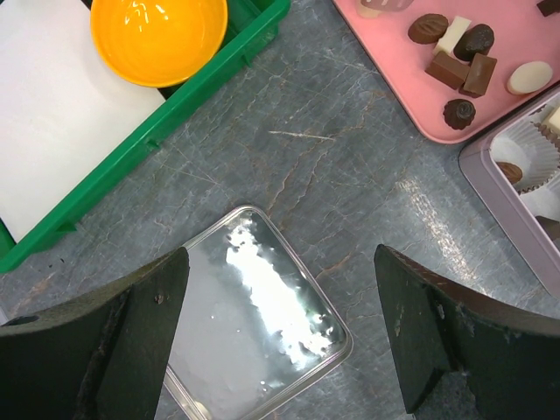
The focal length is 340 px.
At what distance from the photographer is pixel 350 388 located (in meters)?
0.346

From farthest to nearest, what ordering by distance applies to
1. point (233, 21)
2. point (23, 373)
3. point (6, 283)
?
point (6, 283) > point (233, 21) > point (23, 373)

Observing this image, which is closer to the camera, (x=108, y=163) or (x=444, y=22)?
(x=108, y=163)

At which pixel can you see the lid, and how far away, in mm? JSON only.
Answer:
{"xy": [254, 315], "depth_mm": 351}

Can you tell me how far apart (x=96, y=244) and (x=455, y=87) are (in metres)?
0.400

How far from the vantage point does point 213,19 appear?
31.2 cm

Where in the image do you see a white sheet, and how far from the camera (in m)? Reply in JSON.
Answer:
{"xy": [52, 114], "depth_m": 0.354}

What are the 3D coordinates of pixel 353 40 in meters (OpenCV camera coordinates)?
(0.069, -0.172, 0.345)

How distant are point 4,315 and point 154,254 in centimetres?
18.5

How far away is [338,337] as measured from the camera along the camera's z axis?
0.346m

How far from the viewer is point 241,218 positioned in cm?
35.2

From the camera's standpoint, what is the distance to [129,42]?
0.321 meters

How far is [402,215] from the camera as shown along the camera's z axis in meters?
0.342

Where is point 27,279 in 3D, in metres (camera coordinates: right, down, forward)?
(-0.281, 0.075, 0.370)

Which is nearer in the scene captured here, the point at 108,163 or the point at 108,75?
the point at 108,163

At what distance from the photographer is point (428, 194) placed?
340 millimetres

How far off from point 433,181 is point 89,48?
0.377 metres

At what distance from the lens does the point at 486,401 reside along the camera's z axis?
6.9 cm

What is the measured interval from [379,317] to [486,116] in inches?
8.79
